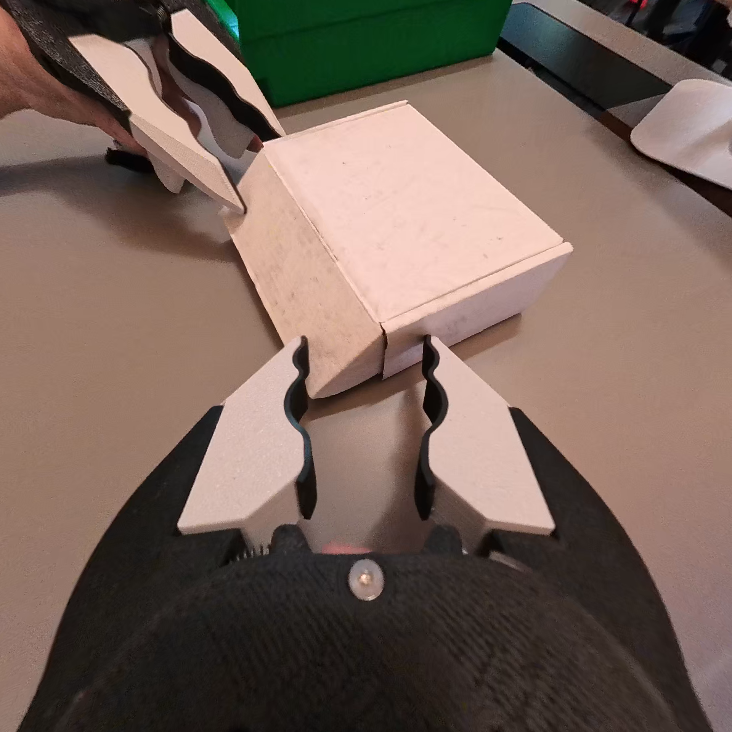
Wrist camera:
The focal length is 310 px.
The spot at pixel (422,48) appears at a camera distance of 31.2 centimeters.
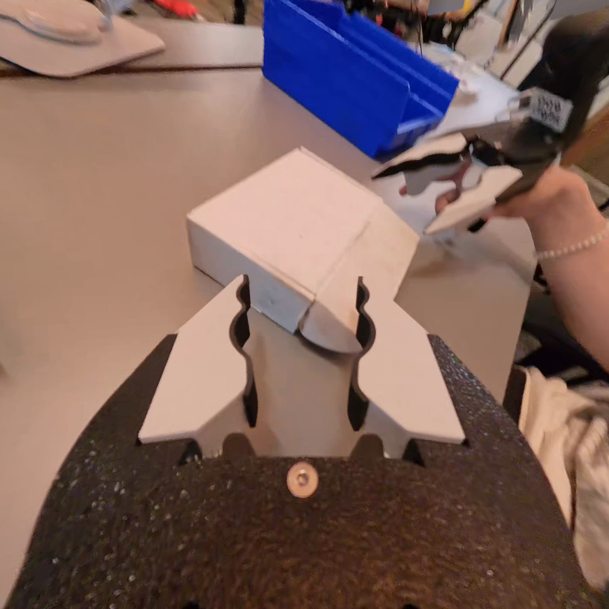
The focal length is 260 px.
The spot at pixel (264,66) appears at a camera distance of 44.7 centimeters.
